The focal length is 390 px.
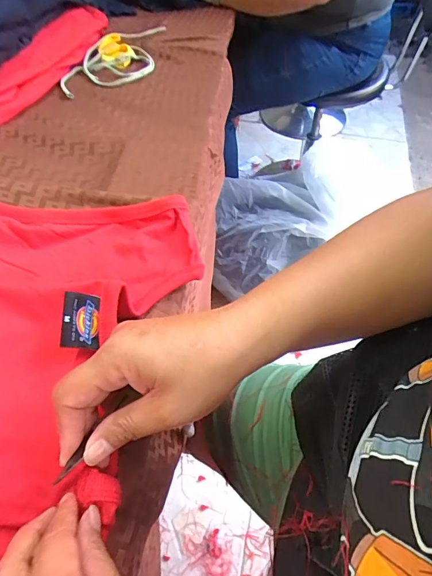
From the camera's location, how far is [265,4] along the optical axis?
86.6cm

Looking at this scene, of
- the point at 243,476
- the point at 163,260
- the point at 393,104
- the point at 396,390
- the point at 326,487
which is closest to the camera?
the point at 396,390

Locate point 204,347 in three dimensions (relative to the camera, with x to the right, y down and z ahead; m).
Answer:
(-0.006, 0.033, 0.216)

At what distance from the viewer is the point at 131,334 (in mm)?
217

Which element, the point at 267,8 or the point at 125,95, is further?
the point at 267,8

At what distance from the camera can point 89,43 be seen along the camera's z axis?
26.29 inches

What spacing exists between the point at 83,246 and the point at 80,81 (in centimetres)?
38.3

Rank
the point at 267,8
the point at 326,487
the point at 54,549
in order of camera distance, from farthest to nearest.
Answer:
1. the point at 267,8
2. the point at 326,487
3. the point at 54,549

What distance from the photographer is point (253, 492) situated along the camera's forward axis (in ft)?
1.443

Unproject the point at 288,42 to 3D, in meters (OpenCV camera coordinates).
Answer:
(0.171, -0.577, 0.924)

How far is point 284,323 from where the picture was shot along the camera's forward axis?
9.08 inches

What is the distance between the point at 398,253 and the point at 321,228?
2.443 ft

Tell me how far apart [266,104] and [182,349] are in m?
0.993

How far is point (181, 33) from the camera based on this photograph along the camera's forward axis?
2.422 ft

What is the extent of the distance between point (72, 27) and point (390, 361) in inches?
27.35

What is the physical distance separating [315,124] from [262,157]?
38.9cm

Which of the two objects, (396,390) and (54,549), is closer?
(54,549)

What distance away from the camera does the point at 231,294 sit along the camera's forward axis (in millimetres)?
1037

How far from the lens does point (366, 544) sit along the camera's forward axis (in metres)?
0.204

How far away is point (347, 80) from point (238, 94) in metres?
0.284

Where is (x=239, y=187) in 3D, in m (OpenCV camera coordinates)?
(0.062, -0.267, 1.047)

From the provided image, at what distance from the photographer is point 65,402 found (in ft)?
0.695

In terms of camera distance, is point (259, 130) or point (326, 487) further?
point (259, 130)
